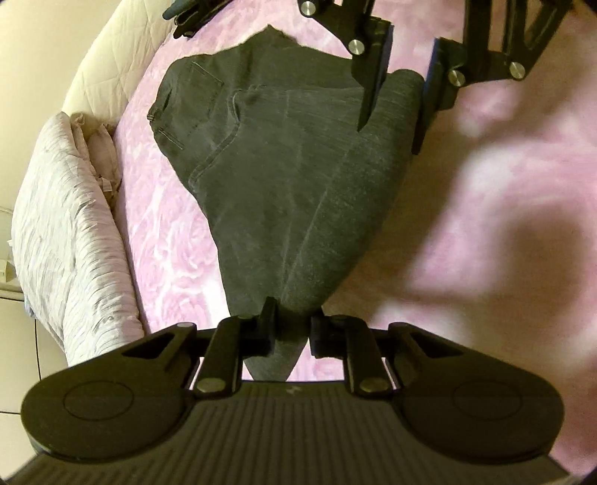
camera to the surface at (x=428, y=204) distance pls
Give it in cm. Tell me briefly.
20.1 cm, roughly.
Tell me the distance from the viewpoint to the surface at (x=324, y=90). Give it in cm. Tell me briefly.
Its depth is about 24.2 cm.
distance from the surface at (x=217, y=21) to the surface at (x=464, y=135)? Give it in cm. Tell me briefly.
It comes to 64.9 cm.
Estimate, in the real 3D scene, the distance from the surface at (x=246, y=139) to the surface at (x=324, y=90). Give it in cm. Tell me briefly.
Somewhere around 11.1 cm.
